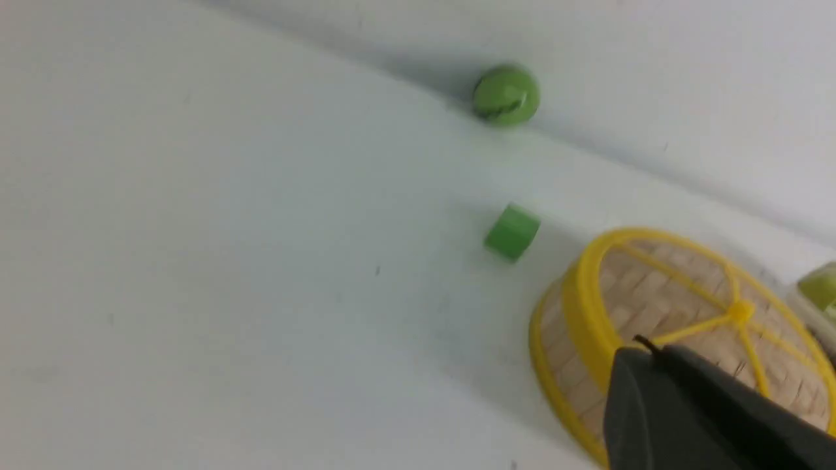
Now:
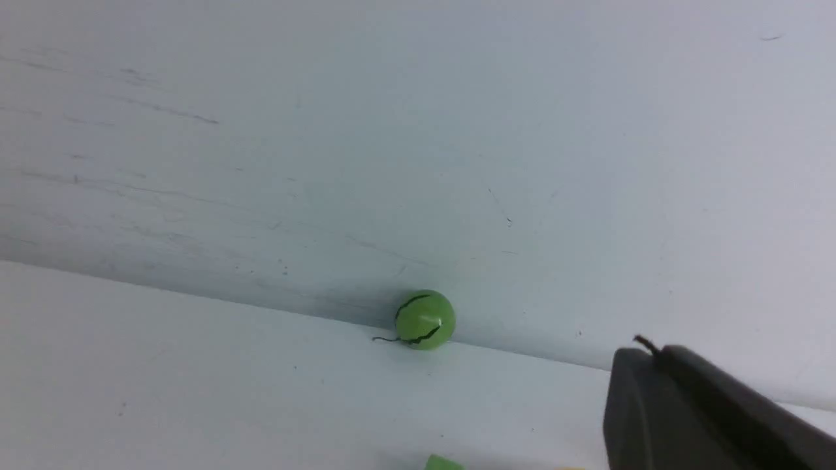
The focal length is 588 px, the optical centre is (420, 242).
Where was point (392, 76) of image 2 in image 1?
out of view
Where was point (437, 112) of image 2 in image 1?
out of view
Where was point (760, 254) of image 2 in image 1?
out of view
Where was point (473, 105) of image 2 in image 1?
out of view
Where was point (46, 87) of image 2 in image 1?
out of view
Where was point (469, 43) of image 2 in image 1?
out of view
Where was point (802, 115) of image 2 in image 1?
out of view
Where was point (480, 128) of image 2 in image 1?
out of view
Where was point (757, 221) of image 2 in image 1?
out of view
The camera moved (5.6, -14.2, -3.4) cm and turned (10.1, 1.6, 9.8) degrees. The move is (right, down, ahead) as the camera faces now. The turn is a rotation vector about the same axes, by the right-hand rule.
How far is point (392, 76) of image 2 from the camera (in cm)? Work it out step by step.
Match in image 1: out of view, so can't triangulate
Depth ≈ 57.4 cm
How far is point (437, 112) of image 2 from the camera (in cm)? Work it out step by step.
Match in image 1: out of view, so can't triangulate
Depth ≈ 59.5 cm
